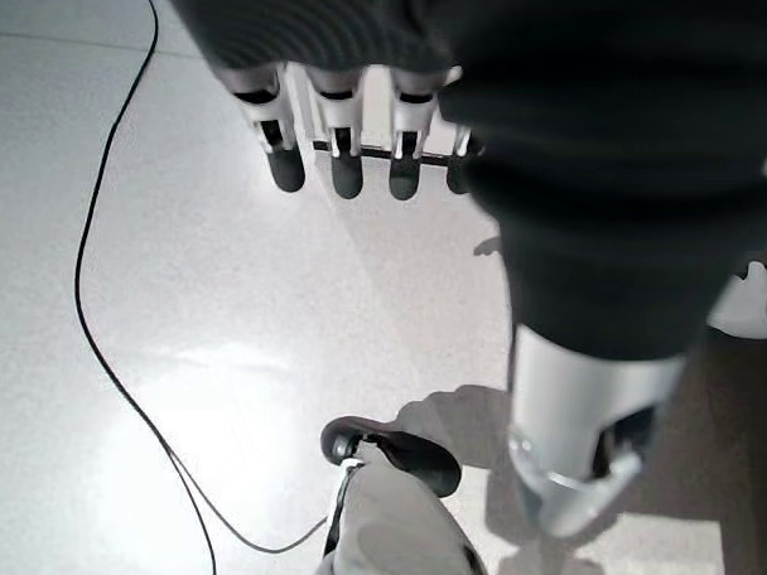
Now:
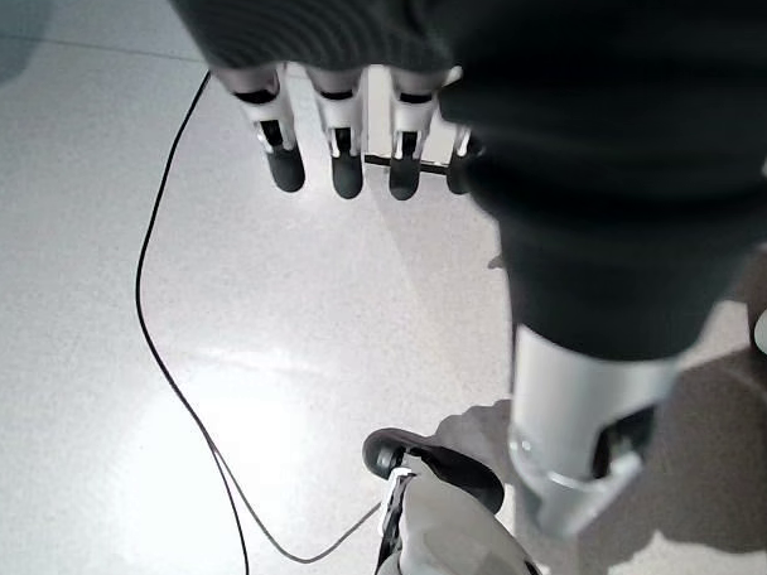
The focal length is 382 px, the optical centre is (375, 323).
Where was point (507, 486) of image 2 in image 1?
[467, 467]
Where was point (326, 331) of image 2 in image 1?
[279, 322]
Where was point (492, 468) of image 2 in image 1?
[450, 450]
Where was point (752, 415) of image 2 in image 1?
[696, 383]
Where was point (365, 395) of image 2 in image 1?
[321, 385]
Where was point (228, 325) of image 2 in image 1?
[177, 322]
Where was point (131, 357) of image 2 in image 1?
[74, 360]
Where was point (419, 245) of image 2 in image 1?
[371, 231]
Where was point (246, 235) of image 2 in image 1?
[192, 227]
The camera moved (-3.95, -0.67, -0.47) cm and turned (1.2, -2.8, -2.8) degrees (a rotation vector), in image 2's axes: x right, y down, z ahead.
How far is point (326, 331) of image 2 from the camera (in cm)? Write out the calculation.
Same point in image 1: (279, 322)
Lens distortion: small
With the camera's turn undone = (279, 322) rotated by (-1.2, 2.8, 2.8) degrees = (299, 326)
Parallax in x = 299 − 326 = -27 px
Pixels from centre = 299 − 375 = -76 px
Depth = (focal length × move right − pixels from centre × move ahead) / parallax = (382 × (-3.95) − (-76) × (-0.47)) / (-27) = (-1508.9 − 35.72) / (-27) = -1544.62 / (-27) = 57.2 cm
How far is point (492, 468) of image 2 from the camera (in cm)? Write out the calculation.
Same point in image 1: (450, 450)
Lens distortion: small
With the camera's turn undone = (450, 450) rotated by (-1.2, 2.8, 2.8) degrees = (464, 464)
Parallax in x = 464 − 492 = -28 px
Pixels from centre = 464 − 375 = 89 px
Depth = (focal length × move right − pixels from centre × move ahead) / parallax = (382 × (-3.95) − 89 × (-0.47)) / (-28) = (-1508.9 − (-41.83)) / (-28) = -1467.07 / (-28) = 52.4 cm
